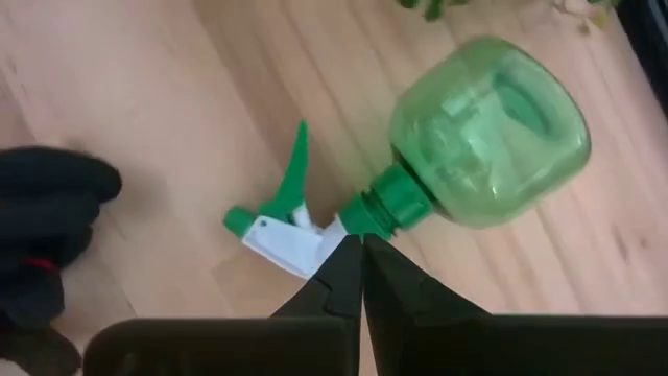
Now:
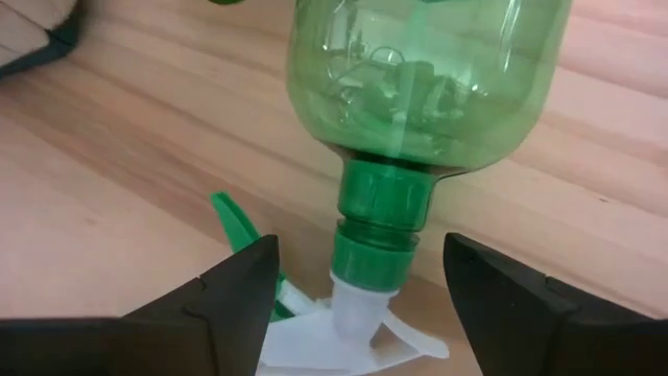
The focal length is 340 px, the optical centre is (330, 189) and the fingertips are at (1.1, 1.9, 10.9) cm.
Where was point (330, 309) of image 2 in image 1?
[319, 235]
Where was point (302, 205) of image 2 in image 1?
[336, 159]
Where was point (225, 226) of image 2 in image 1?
[294, 154]
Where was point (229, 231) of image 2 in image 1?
[294, 159]
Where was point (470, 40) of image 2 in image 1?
[512, 167]
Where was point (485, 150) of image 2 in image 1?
[469, 218]
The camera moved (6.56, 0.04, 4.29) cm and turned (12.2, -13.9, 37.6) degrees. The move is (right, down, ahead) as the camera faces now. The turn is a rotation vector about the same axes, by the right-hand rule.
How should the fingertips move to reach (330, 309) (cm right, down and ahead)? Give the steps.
Match in image 1: (319, 235)
Lens distortion: small
With the camera's turn undone = (319, 235) rotated by (-12.2, 13.9, -37.6) degrees = (456, 279)
Shift in x = 456 - 330 = 126 px
Pixels from centre = 456 - 330 = 126 px
Depth = (focal length * move right - pixels from centre * move ahead) / shift = (340 * 6.56 - 126 * 4.29) / 126 = (2230.4 - 540.54) / 126 = 1689.86 / 126 = 13.4 cm
Right of the camera = (x - centre x) * depth / focal length = (330 - 330) * 13.4 / 340 = 0.0 cm
Down from the camera = (y - centre y) * depth / focal length = (309 - 189) * 13.4 / 340 = 4.7 cm
From the fingertips = (right, down, depth) - fingertips = (0.0, 4.7, 13.4) - (1.1, 1.9, 10.9) = (-1.1, 2.8, 2.5) cm
Between the fingers? no
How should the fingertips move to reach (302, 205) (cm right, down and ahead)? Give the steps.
Match in image 1: (336, 159)
Lens distortion: small
With the camera's turn undone = (336, 159) rotated by (-12.2, 13.9, -37.6) degrees = (418, 203)
Shift in x = 418 - 302 = 116 px
Pixels from centre = 418 - 330 = 88 px
Depth = (focal length * move right - pixels from centre * move ahead) / shift = (340 * 6.56 - 88 * 4.29) / 116 = (2230.4 - 377.52) / 116 = 1852.88 / 116 = 16.0 cm
Right of the camera = (x - centre x) * depth / focal length = (302 - 330) * 16.0 / 340 = -1.3 cm
Down from the camera = (y - centre y) * depth / focal length = (205 - 189) * 16.0 / 340 = 0.8 cm
From the fingertips = (right, down, depth) - fingertips = (-1.3, 0.8, 16.0) - (1.1, 1.9, 10.9) = (-2.4, -1.1, 5.1) cm
Between the fingers? no
